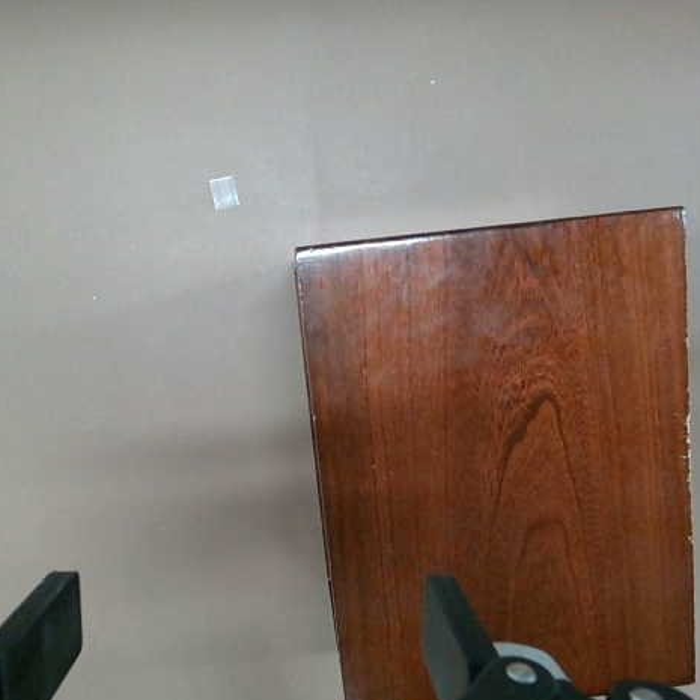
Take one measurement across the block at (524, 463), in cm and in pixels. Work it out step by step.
True size ≈ 25.4 cm
Edge pixels: (319, 485), (687, 446)
Apparent size = √((687 − 319)² + (485 − 446)²) = 370 px
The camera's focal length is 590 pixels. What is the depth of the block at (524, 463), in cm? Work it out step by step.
Distance = focal length × true size / apparent size = 590 × 25.4 / 370 = 40.5 cm
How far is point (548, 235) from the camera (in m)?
0.376
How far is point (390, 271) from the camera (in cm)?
37.8
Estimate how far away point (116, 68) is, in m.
0.552
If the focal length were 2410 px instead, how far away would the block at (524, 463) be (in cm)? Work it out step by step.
Distance = focal length × true size / apparent size = 2410 × 25.4 / 370 = 165.4 cm
